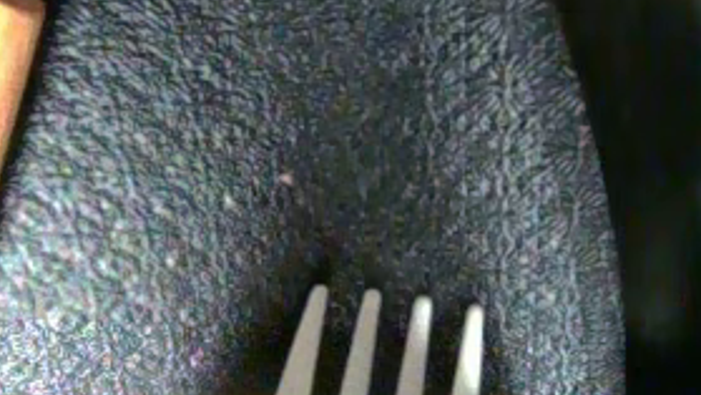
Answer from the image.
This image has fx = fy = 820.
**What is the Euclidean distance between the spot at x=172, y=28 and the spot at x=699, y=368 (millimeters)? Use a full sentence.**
The distance from the spot at x=172, y=28 to the spot at x=699, y=368 is 60 millimeters.

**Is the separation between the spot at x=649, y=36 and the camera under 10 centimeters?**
Yes

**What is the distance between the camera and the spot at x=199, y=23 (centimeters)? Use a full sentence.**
Looking through the camera, the spot at x=199, y=23 is about 7.0 centimeters away.

